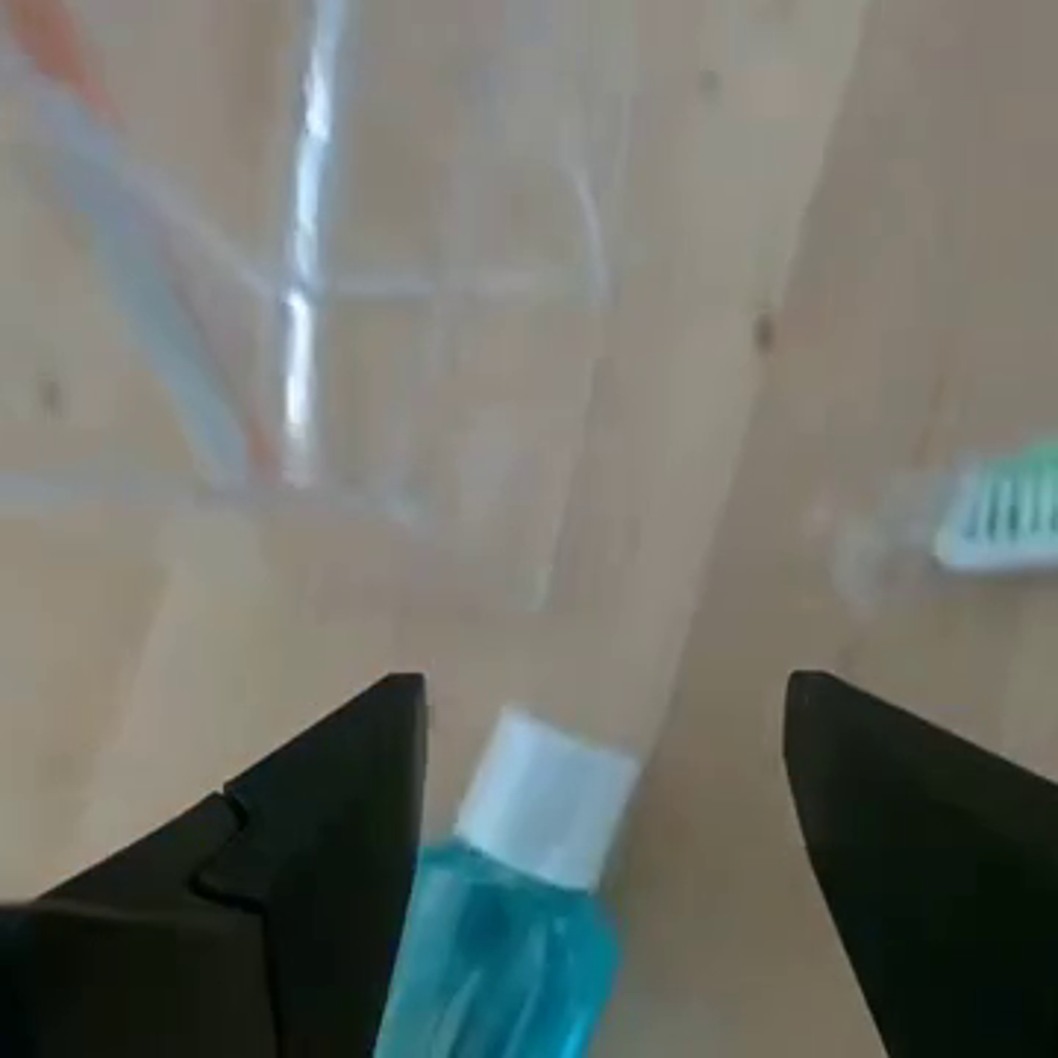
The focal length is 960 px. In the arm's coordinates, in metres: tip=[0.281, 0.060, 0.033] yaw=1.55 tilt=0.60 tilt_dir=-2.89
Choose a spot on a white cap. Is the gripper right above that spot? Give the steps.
White cap: pixel (548, 800)
Spot straight below the gripper: (629, 718)
Error right in the picture ≈ -0.013 m
Error up in the picture ≈ -0.012 m
Picture right, in the arm's axes = (cos(yaw), sin(yaw)) = (cos(1.55), sin(1.55)) = (0.021, 1.000)
Picture up, in the arm's axes = (-sin(yaw), cos(yaw)) = (-1.000, 0.021)
Move = error right × picture right + error up × picture up = -0.013 × (0.021, 1.000) + (-0.012) × (-1.000, 0.021) = (0.012, -0.013) m
Goal = tip + move = (0.281, 0.060) + (0.012, -0.013) = (0.293, 0.047) m
Length of the move = √(0.012² + (-0.013)²) = 0.018 m
Lined up (within 0.02 m)? 0.018 < 0.02, so yes
